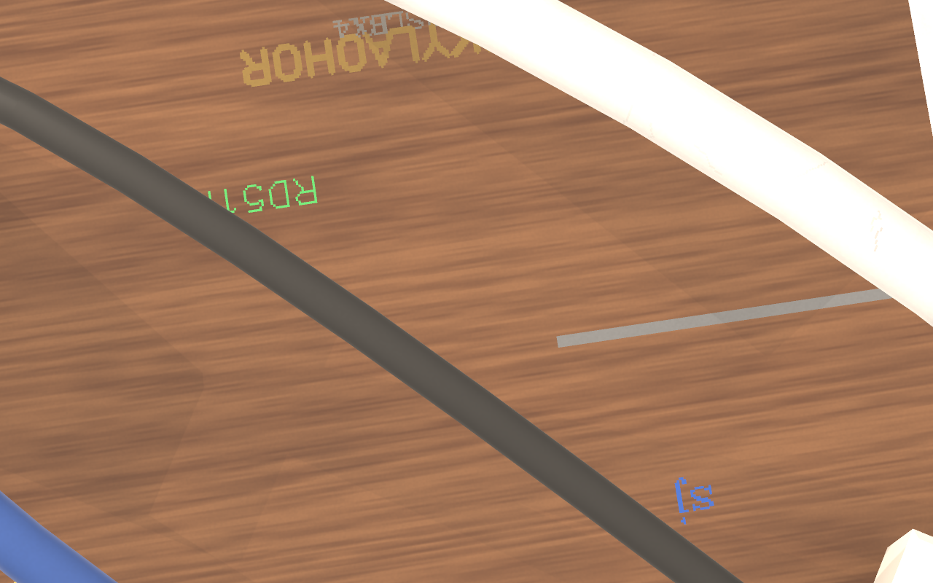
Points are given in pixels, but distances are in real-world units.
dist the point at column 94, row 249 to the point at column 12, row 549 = 0.269 metres
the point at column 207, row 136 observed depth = 0.865 metres
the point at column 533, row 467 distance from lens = 0.621 metres
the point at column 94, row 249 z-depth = 0.859 metres
